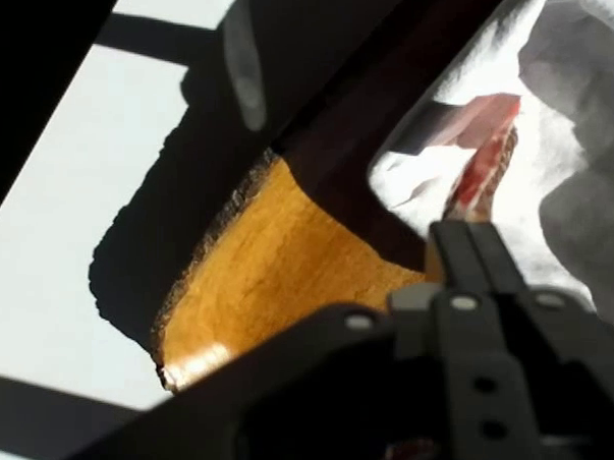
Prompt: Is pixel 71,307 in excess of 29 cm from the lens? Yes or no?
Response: Yes.

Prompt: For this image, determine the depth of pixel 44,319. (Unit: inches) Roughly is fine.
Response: It's 26 in away.

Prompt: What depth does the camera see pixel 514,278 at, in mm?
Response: About 143 mm from the camera.

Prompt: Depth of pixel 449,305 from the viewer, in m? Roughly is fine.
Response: Close to 0.13 m.

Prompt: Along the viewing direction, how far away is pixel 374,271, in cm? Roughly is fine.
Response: Estimated at 49 cm.

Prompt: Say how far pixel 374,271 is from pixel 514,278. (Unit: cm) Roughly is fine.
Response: roughly 35 cm

